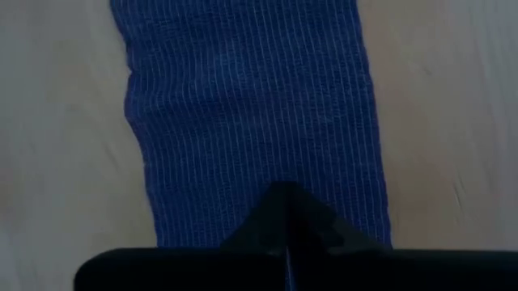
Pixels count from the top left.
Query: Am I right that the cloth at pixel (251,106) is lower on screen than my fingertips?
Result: No.
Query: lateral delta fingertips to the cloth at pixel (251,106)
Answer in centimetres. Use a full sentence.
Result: Laterally, the cloth at pixel (251,106) lies away from the gripper tips by 1.5 cm to the left.
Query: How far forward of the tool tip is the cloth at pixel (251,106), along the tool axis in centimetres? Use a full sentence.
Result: Along the gripper's pointing direction, the cloth at pixel (251,106) lies ahead of the fingertips by 1.1 cm.
